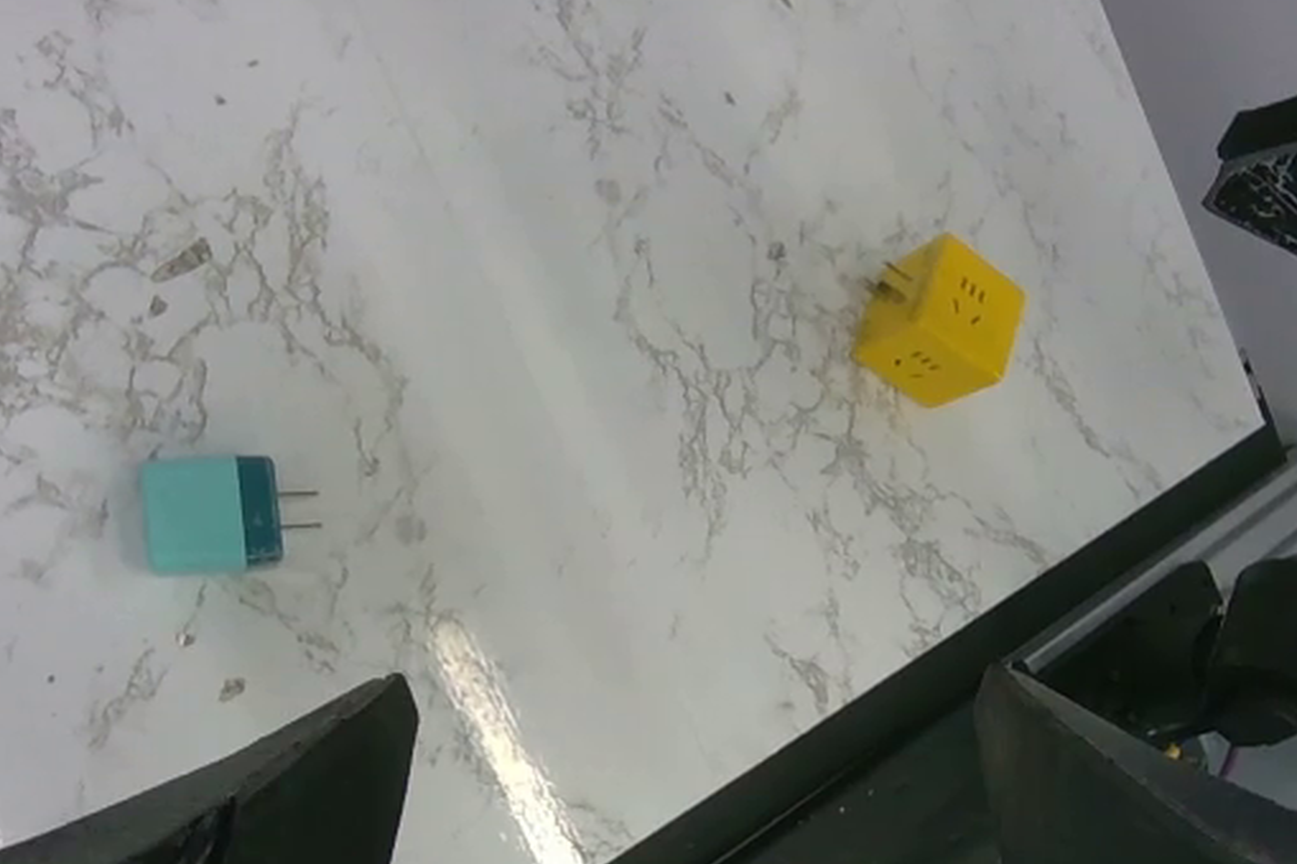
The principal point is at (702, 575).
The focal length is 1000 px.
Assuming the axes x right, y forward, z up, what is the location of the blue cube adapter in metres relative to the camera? (-0.177, 0.357, 0.025)
